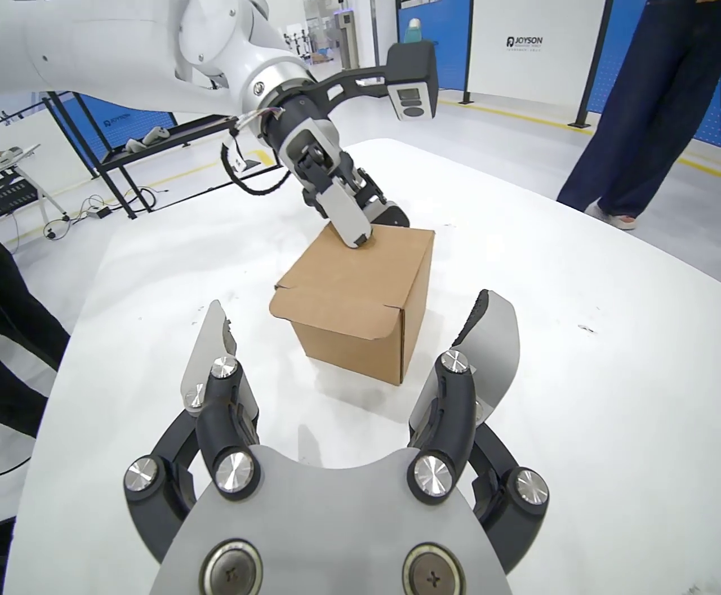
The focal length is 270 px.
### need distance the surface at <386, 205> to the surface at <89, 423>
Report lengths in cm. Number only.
32.2

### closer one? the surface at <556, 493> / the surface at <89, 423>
surface at <556, 493>

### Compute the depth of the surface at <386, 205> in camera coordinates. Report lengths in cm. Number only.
26.5

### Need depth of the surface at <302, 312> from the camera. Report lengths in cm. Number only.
16.7

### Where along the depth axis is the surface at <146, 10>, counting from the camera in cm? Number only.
20.8

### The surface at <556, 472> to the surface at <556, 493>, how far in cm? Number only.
1.1

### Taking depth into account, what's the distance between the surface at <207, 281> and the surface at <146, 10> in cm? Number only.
25.9

